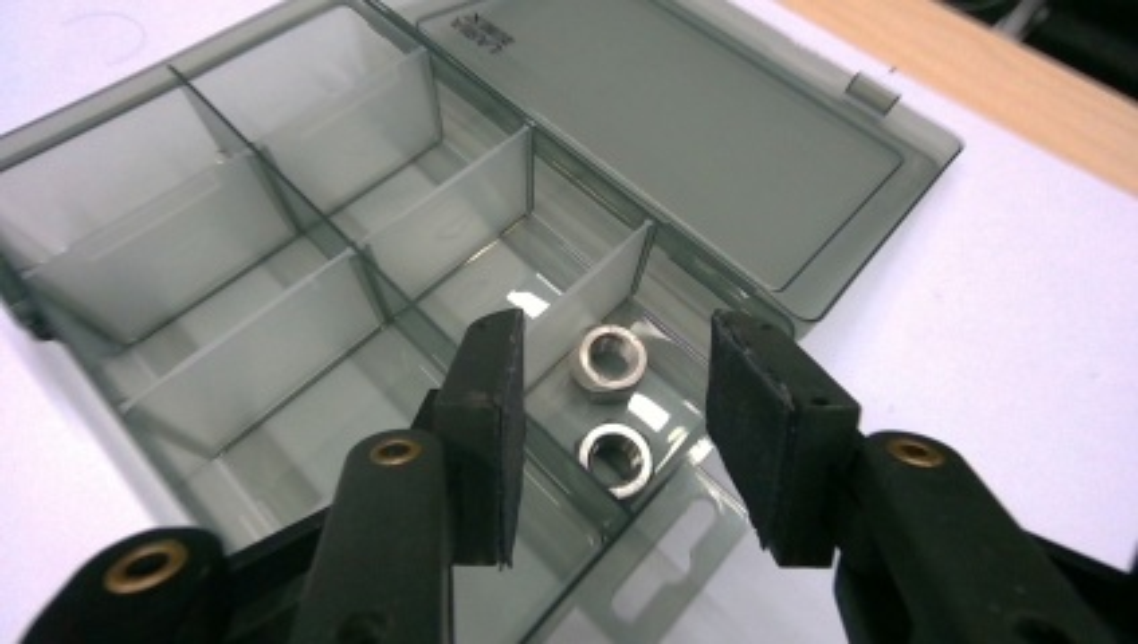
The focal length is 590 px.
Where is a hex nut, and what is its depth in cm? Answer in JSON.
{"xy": [610, 355], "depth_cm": 18.1}
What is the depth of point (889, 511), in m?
0.061
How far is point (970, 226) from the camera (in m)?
0.218
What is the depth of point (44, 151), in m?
0.168
